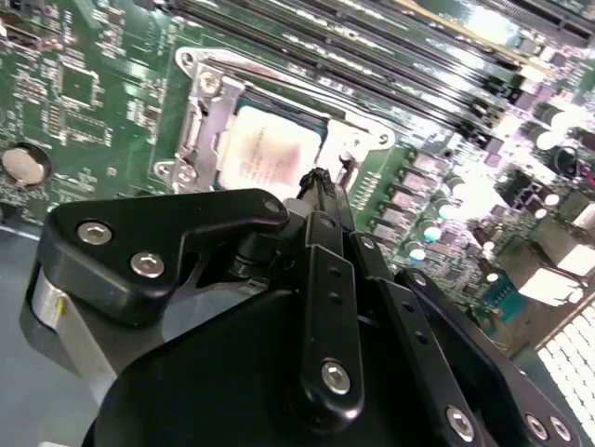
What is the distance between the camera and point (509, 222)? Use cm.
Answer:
~19.4 cm
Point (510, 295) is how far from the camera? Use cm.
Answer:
~20.9 cm
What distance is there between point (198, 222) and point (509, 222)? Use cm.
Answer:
~17.1 cm
